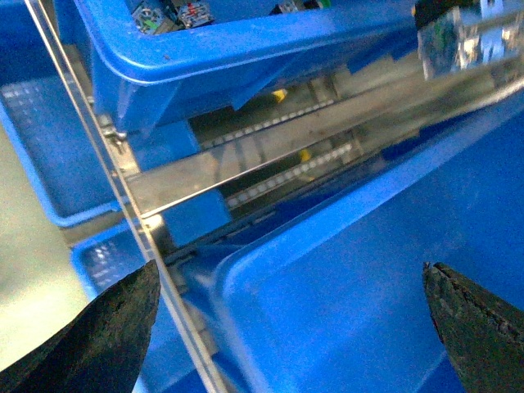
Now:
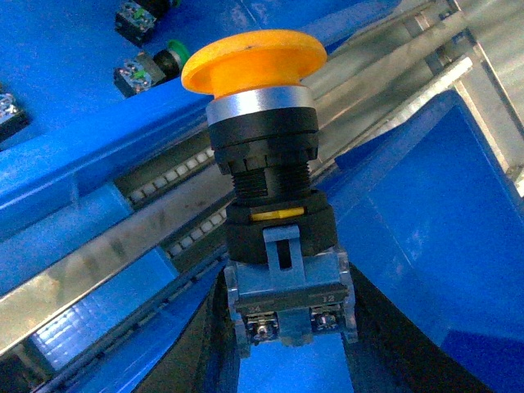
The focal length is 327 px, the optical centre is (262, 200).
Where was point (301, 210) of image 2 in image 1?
moved
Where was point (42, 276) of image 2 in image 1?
[207, 153]
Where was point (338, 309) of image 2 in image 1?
on the gripper
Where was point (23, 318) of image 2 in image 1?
[192, 181]
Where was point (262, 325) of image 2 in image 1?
moved
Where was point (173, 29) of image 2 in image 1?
out of view
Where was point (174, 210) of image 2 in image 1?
[301, 132]
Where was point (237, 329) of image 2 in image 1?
on the gripper
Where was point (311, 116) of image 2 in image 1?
moved
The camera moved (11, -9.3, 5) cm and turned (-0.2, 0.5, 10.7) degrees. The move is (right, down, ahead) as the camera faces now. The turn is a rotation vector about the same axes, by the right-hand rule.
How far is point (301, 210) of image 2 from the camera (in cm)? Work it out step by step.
In image 1: it moved, so can't triangulate
Depth ~ 8.1 cm
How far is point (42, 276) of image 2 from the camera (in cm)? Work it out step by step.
In image 1: (207, 153)
Lens distortion: small
Corrected for the turn = (207, 153) rotated by (0.2, -0.5, -10.7) degrees = (196, 163)
Parallax in x = 196 - 42 = 154 px
Pixels from centre = 196 - 262 = -66 px
Depth = (focal length * move right - pixels from centre * move ahead) / parallax = (327 * 11 - (-66) * 5) / 154 = (3597 - (-330)) / 154 = 3927 / 154 = 25.5 cm
